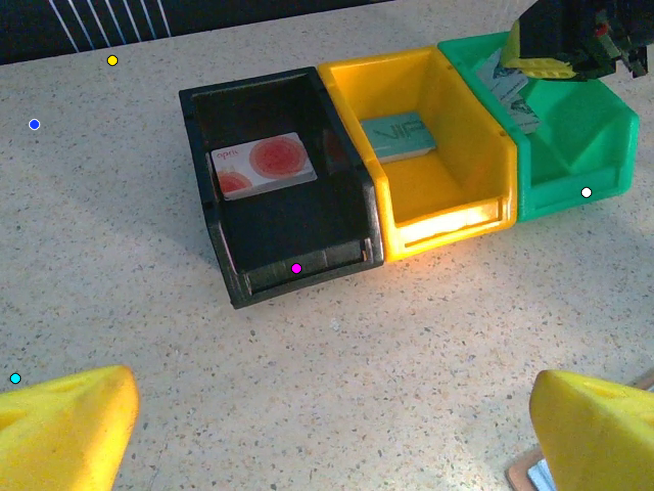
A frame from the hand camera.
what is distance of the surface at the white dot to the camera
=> 347mm
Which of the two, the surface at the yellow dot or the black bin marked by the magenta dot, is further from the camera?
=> The surface at the yellow dot
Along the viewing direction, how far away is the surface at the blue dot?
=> 414mm
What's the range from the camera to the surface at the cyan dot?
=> 284mm
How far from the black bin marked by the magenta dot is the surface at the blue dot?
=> 342mm
